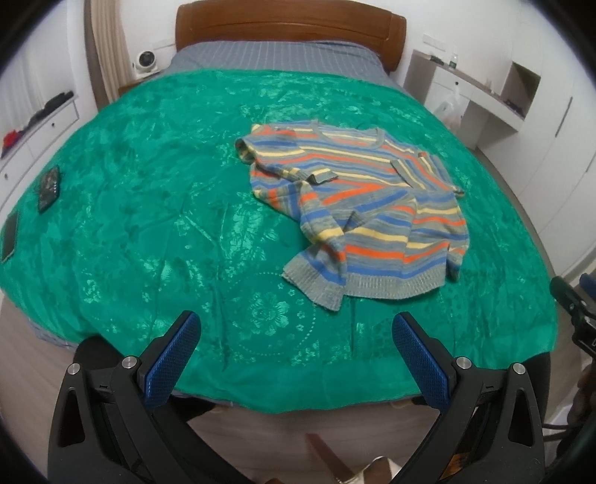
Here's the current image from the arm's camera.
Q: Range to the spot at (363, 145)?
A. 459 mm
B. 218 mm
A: A
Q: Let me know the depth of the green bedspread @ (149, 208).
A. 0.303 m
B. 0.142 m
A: A
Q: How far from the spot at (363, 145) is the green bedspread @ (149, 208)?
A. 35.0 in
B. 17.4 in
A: B
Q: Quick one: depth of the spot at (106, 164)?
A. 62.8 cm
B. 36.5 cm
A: B
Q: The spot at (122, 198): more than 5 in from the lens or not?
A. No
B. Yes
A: B
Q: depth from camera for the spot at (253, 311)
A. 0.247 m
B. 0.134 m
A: A
